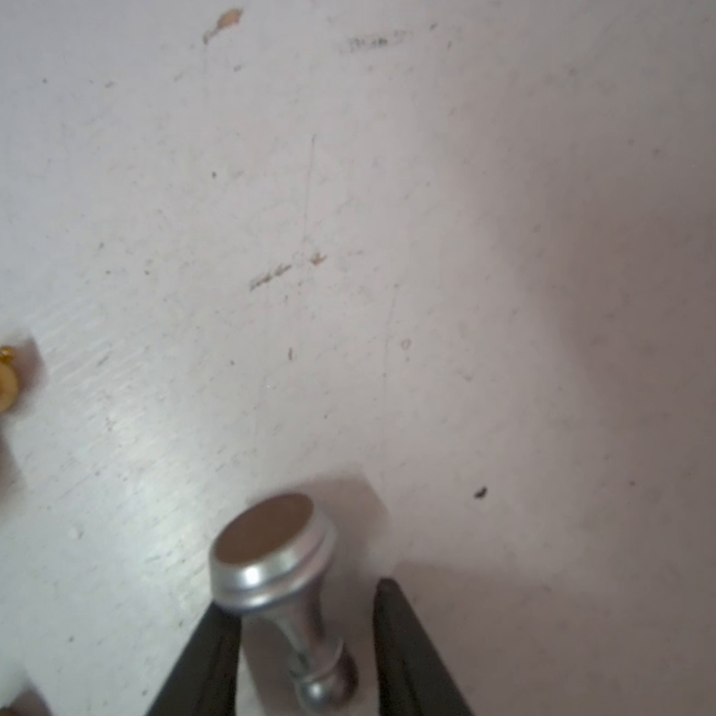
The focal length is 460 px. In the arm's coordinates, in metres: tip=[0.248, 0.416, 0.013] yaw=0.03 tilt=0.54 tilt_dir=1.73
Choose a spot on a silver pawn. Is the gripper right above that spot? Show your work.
Silver pawn: at (280, 567)
Where the gripper would land: (313, 605)
Offset right in the picture ~ -0.005 m
Offset up in the picture ~ 0.013 m
Picture right, in the arm's axes = (cos(yaw), sin(yaw)) = (cos(0.03), sin(0.03)) = (1.000, 0.030)
Picture up, in the arm's axes = (-sin(yaw), cos(yaw)) = (-0.030, 1.000)
Move = offset right * picture right + offset up * picture up = -0.005 * (1.000, 0.030) + 0.013 * (-0.030, 1.000) = (-0.005, 0.013) m
New position = tip + move = (0.248, 0.416) + (-0.005, 0.013) = (0.243, 0.429) m
Length of the move = sqrt((-0.005)**2 + 0.013**2) = 0.014 m
Lined up (within 0.02 m)? 0.014 < 0.02, so yes
